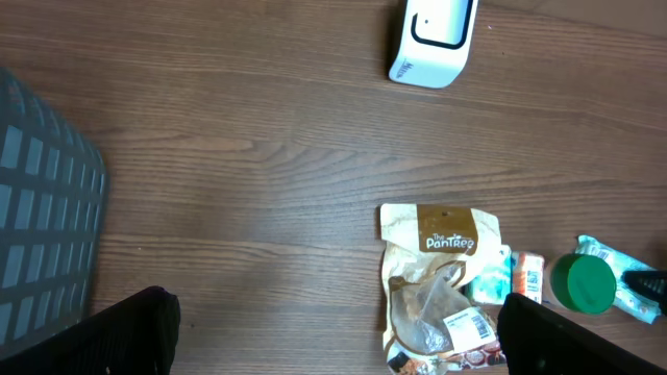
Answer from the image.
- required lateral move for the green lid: Right
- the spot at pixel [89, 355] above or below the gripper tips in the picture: Below
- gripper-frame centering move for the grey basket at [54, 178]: Left 21.3 cm, down 3.3 cm
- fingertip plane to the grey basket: 16.1 cm
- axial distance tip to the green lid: 22.7 cm
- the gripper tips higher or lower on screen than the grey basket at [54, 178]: Lower
